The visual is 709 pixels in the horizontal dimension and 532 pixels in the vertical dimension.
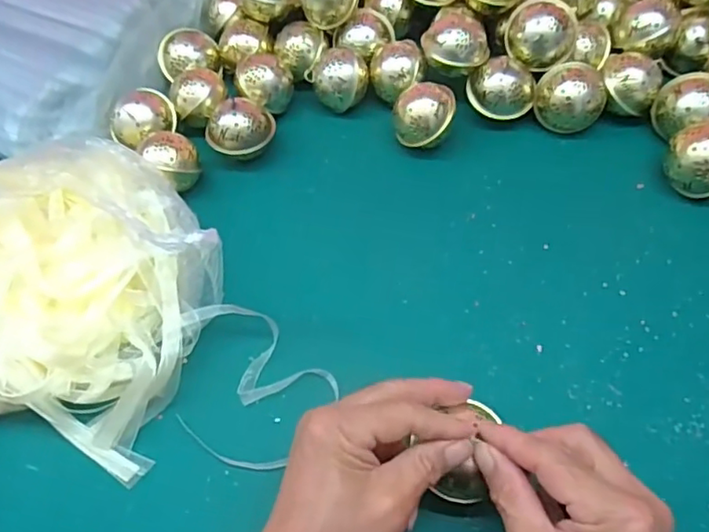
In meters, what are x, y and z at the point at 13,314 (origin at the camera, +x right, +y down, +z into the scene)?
(-0.240, 0.034, 0.419)

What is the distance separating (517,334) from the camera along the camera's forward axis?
1.532 feet

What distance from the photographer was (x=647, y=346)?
18.16 inches

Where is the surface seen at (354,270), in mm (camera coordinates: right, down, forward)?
(0, 4, 508)

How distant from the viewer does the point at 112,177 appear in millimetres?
470

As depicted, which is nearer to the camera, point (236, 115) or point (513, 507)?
point (513, 507)

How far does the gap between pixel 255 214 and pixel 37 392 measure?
0.736 ft

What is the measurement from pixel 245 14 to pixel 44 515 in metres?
0.515

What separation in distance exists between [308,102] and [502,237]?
9.77 inches

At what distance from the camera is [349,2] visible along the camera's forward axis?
60.4cm

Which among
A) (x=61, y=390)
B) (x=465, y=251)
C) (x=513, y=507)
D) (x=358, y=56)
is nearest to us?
(x=513, y=507)

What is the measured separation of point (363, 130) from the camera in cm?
59.9

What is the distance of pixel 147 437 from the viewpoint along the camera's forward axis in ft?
1.407

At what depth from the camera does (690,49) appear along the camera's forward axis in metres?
0.627

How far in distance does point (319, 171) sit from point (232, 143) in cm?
8.5

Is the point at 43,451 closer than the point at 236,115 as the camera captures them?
Yes

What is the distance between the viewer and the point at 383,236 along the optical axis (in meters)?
0.528

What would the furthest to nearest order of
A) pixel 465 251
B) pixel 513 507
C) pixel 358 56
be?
pixel 358 56, pixel 465 251, pixel 513 507

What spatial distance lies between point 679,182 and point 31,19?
0.656m

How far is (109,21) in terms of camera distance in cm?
60.6

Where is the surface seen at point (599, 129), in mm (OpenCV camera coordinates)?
(241, -135, 602)

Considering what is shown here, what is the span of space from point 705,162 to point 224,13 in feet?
1.640
